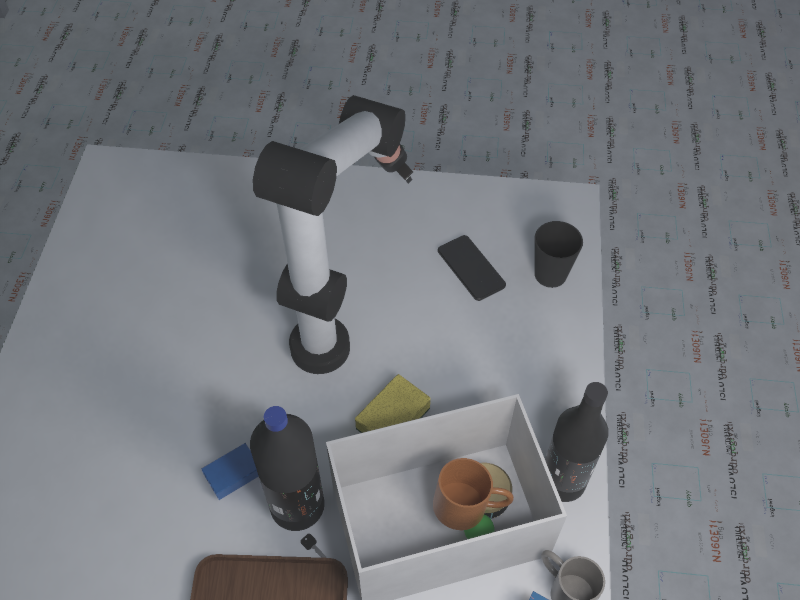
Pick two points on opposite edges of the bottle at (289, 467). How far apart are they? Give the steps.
Real size ≈ 8.4 cm
Opposite edges: (258, 473), (317, 462)
Size in the image = √((317 − 258)² + (473 − 462)²) = 60 px
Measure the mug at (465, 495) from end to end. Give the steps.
Real size ≈ 10.2 cm
Opposite edges: (440, 521), (488, 473)
Size in the image = √((488 − 440)² + (521 − 473)²) = 68 px
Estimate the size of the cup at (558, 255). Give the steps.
Real size ≈ 12.1 cm
Opposite edges: (558, 221), (558, 286)
Size in the image = 286 − 221 = 65 px
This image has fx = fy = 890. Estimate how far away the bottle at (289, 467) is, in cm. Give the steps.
Depth = focal length × real size / size in the image = 890 × 8.4 / 60 = 124.6 cm
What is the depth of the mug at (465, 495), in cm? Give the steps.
Depth = focal length × real size / size in the image = 890 × 10.2 / 68 = 133.5 cm
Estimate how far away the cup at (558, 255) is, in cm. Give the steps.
Depth = focal length × real size / size in the image = 890 × 12.1 / 65 = 165.7 cm
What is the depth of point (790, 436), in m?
2.32
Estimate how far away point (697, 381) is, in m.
2.41
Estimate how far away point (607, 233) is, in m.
2.70
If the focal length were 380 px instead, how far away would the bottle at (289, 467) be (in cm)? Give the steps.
Depth = focal length × real size / size in the image = 380 × 8.4 / 60 = 53.2 cm
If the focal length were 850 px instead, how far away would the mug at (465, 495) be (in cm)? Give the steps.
Depth = focal length × real size / size in the image = 850 × 10.2 / 68 = 127.5 cm
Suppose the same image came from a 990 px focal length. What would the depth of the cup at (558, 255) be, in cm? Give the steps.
Depth = focal length × real size / size in the image = 990 × 12.1 / 65 = 184.3 cm
